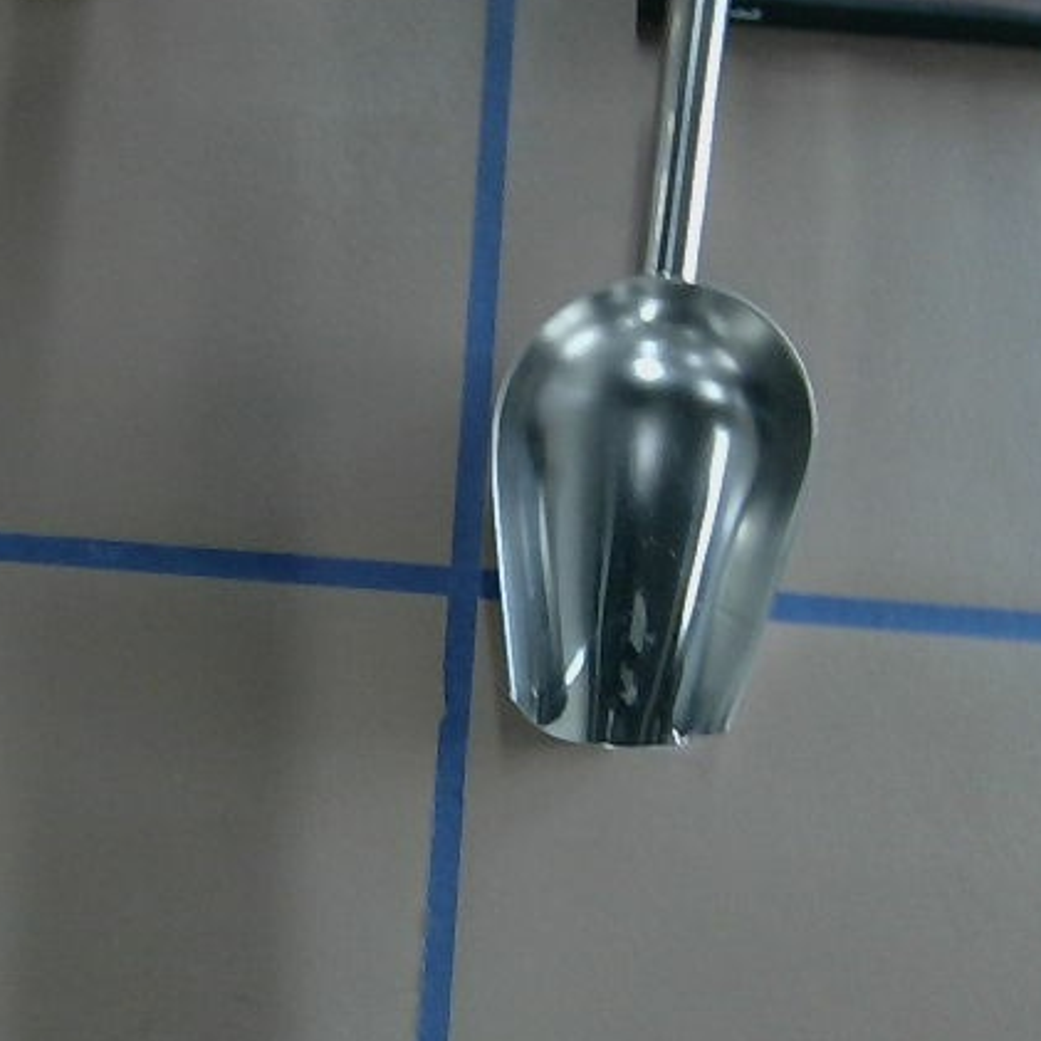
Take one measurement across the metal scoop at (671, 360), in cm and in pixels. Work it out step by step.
Real span ≈ 8.4 cm
Endpoints: (538, 331), (811, 392)
Span in the image = √((811 − 538)² + (392 − 331)²) = 280 px
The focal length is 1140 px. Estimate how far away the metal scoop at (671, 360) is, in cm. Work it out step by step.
Depth = focal length × real span / span in the image = 1140 × 8.4 / 280 = 34.2 cm
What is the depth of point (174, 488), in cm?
39.0
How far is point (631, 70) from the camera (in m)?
0.404
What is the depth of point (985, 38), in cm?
39.9
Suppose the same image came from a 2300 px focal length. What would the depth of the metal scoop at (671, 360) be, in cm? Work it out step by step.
Depth = focal length × real span / span in the image = 2300 × 8.4 / 280 = 69.0 cm
